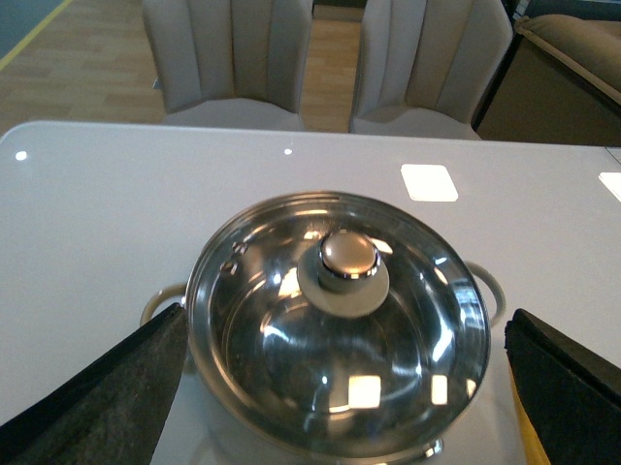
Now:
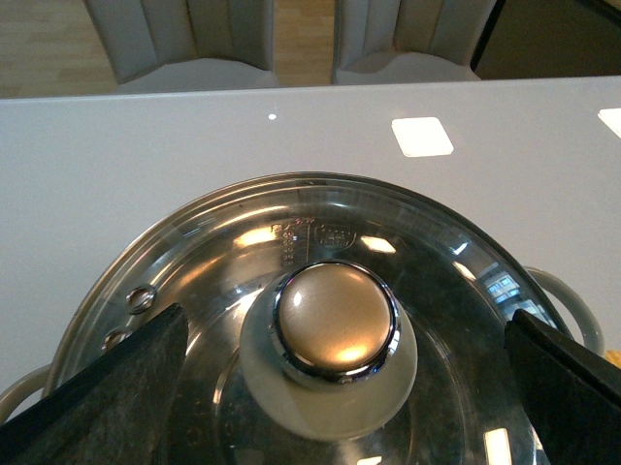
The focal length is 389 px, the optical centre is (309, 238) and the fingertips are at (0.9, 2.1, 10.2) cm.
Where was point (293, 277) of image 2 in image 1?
[326, 236]
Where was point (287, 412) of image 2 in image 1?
[321, 301]
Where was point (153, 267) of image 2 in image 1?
[242, 235]
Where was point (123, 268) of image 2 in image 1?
[225, 233]
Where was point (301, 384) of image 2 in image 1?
[328, 287]
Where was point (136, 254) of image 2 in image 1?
[231, 226]
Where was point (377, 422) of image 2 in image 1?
[366, 309]
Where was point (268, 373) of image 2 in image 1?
[311, 283]
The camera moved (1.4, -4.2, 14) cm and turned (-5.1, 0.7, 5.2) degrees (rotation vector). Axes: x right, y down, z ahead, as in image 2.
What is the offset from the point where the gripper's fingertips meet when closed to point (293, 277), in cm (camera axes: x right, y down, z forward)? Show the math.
Match in image 1: (326, 236)
Lens distortion: small
With the camera's turn undone = (326, 236) rotated by (5.1, -0.7, -5.2) degrees = (319, 200)
Shift in y = 200 - 277 = -77 px
Pixels from centre = 200 - 238 = -38 px
Depth = (focal length * move down - pixels from centre * move ahead) / shift = (389 * (-4.2) - (-38) * 14) / (-77) = (-1633.8 - (-532)) / (-77) = -1101.8 / (-77) = 14.3 cm
Right of the camera = (x - centre x) * depth / focal length = (293 - 309) * 14.3 / 389 = -0.6 cm
Down from the camera = (y - centre y) * depth / focal length = (277 - 238) * 14.3 / 389 = 1.4 cm
Offset = (right, down, depth) - fingertips = (-0.6, 1.4, 14.3) - (0.9, 2.1, 10.2) = (-1.5, -0.7, 4.1) cm
If I closed now, would that point be between the fingertips? no
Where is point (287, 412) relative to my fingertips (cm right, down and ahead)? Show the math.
Match in image 1: (321, 301)
Lens distortion: small
With the camera's turn undone = (321, 301) rotated by (5.1, -0.7, -5.2) degrees = (320, 265)
Shift in y = 265 - 412 = -147 px
Pixels from centre = 265 - 238 = 27 px
Depth = (focal length * move down - pixels from centre * move ahead) / shift = (389 * (-4.2) - 27 * 14) / (-147) = (-1633.8 - 378) / (-147) = -2011.8 / (-147) = 13.7 cm
Right of the camera = (x - centre x) * depth / focal length = (287 - 309) * 13.7 / 389 = -0.8 cm
Down from the camera = (y - centre y) * depth / focal length = (412 - 238) * 13.7 / 389 = 6.1 cm
Offset = (right, down, depth) - fingertips = (-0.8, 6.1, 13.7) - (0.9, 2.1, 10.2) = (-1.7, 4.0, 3.5) cm
If I closed now, would that point be between the fingertips? no
